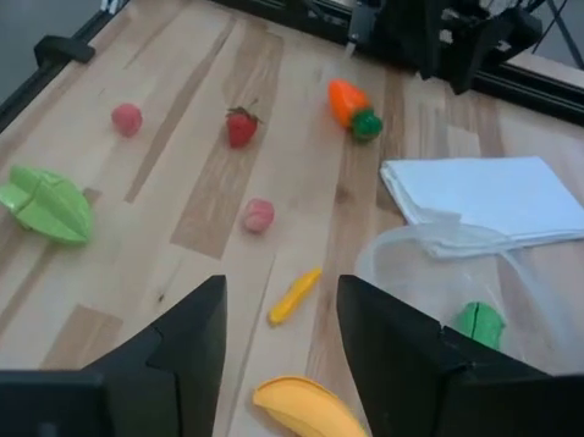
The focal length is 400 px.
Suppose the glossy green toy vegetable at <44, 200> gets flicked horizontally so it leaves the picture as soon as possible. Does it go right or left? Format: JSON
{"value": "left"}
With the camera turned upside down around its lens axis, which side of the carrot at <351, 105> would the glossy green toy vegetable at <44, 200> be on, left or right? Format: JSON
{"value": "right"}
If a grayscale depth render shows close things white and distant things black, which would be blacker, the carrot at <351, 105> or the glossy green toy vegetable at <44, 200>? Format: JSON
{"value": "the carrot"}
